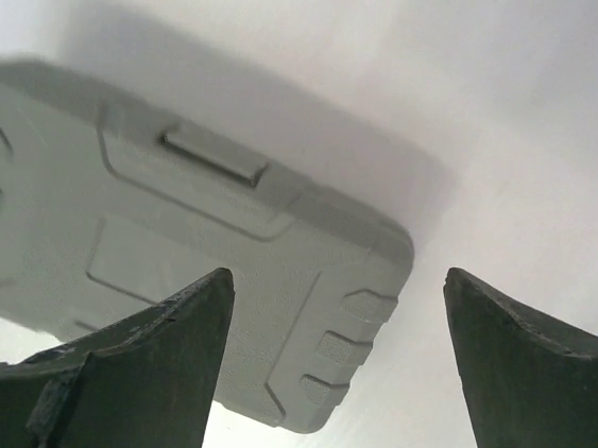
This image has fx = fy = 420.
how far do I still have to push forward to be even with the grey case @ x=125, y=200 41mm
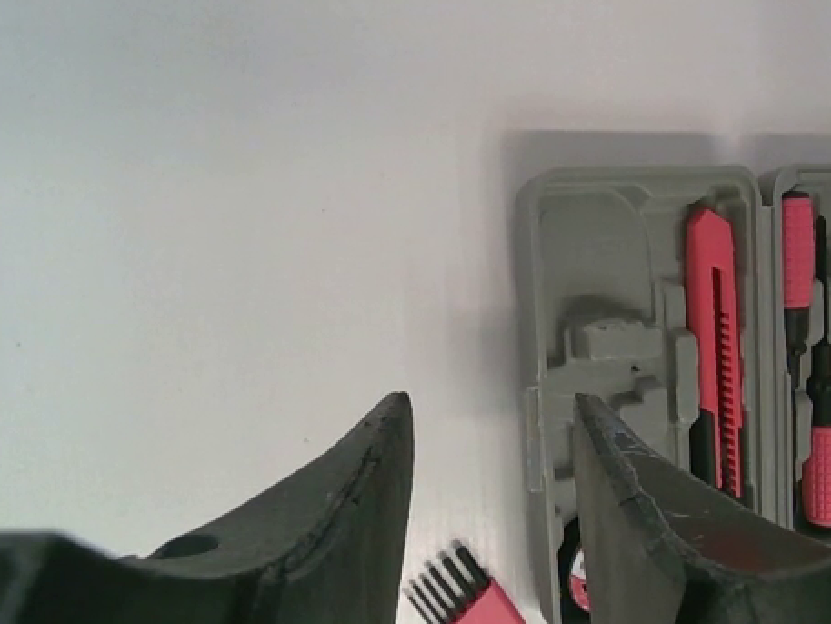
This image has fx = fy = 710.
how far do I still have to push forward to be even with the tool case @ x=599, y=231 145mm
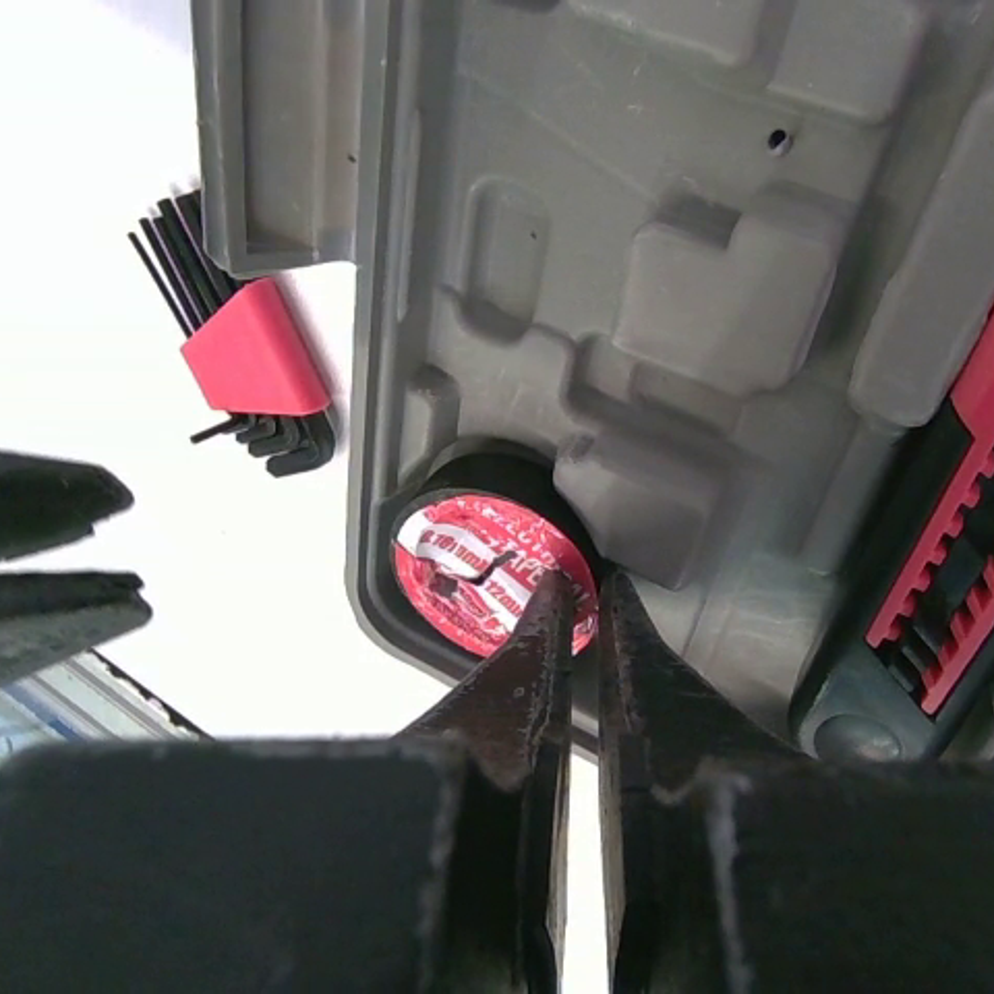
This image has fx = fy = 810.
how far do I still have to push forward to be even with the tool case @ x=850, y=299 7mm
